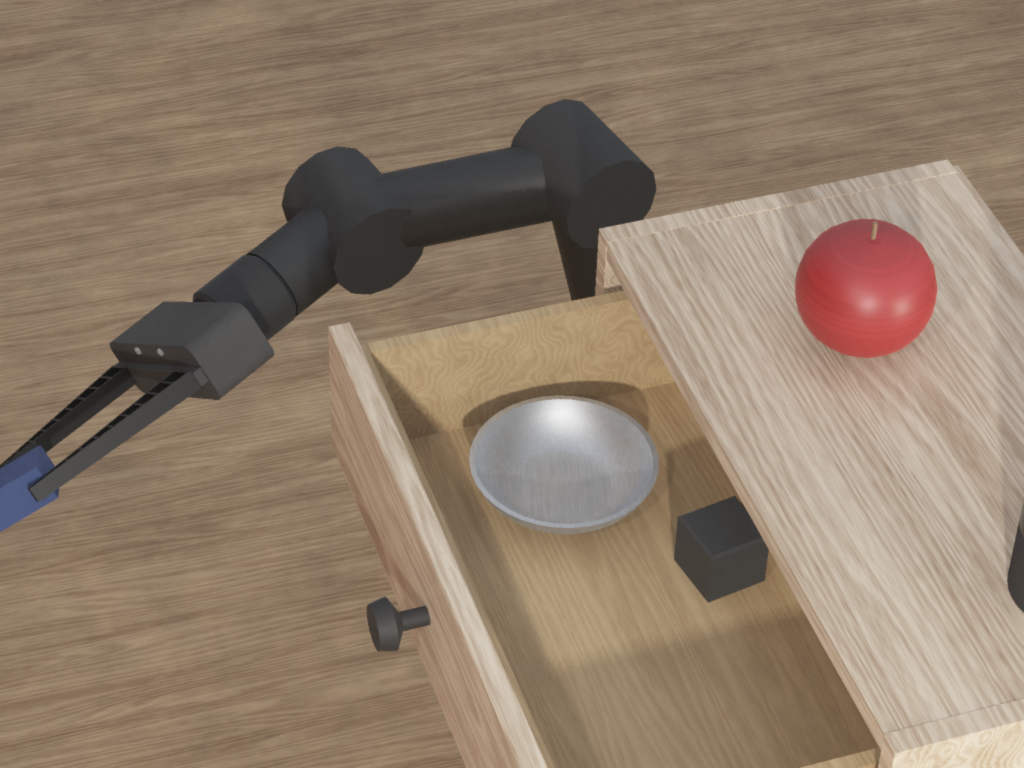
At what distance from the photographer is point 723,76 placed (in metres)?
2.49

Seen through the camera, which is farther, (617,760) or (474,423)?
(474,423)

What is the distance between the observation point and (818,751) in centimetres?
136.2

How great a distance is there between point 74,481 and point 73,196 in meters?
0.35

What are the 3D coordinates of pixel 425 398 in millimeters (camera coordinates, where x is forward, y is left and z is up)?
(1502, 47, -8)

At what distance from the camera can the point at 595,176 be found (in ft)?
5.43

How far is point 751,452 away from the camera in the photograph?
1374 millimetres

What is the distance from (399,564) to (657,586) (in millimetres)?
139

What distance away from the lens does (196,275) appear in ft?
7.46

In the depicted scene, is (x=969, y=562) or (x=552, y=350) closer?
(x=969, y=562)

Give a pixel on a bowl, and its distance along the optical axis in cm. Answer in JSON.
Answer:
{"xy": [563, 464], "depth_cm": 150.1}

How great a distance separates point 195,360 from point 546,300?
69.6cm

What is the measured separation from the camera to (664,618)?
4.675ft

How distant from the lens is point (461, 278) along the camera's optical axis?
227.8cm

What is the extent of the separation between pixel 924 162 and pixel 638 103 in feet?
0.85

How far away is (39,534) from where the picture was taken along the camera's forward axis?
205.0cm

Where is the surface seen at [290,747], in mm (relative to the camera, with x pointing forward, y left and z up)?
(1905, 154, -252)

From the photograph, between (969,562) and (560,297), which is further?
(560,297)
